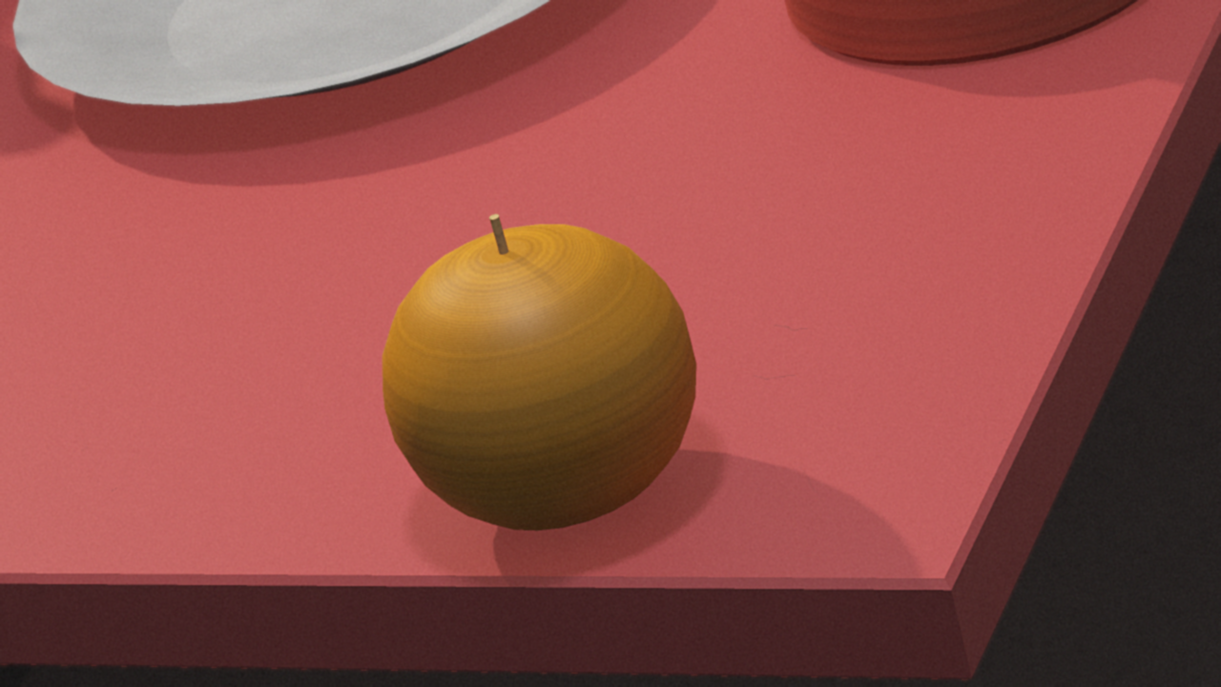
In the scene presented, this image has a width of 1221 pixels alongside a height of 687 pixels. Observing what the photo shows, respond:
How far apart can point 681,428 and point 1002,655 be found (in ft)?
3.364

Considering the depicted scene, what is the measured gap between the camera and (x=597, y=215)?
4.051 feet

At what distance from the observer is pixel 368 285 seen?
1.230 m

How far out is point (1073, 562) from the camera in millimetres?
2131

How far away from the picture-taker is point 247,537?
112.3 cm

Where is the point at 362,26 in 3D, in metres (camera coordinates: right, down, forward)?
(-0.080, -0.102, 1.379)

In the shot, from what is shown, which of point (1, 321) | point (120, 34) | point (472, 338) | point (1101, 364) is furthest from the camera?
point (120, 34)

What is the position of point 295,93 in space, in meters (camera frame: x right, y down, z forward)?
(-0.096, -0.076, 1.303)

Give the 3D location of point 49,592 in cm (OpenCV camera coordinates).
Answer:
(-14.8, 6.6, 113.2)

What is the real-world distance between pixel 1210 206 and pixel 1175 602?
39.2 centimetres

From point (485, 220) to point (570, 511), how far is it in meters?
0.201

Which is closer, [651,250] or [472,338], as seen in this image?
[472,338]

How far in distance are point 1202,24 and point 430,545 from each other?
303 mm

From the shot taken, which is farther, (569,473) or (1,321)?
(1,321)

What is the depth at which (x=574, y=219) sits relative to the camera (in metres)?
1.236

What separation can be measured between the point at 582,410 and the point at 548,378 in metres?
0.012

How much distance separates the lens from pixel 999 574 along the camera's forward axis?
1059 mm

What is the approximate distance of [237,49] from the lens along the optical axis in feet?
4.548

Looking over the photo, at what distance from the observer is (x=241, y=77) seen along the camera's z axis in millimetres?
1366

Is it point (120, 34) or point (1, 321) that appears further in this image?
point (120, 34)

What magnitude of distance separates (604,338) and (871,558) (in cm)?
8.5

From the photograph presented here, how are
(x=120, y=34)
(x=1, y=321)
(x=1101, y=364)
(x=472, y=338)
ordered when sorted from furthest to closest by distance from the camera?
1. (x=120, y=34)
2. (x=1, y=321)
3. (x=1101, y=364)
4. (x=472, y=338)

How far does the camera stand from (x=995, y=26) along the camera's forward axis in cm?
125.2
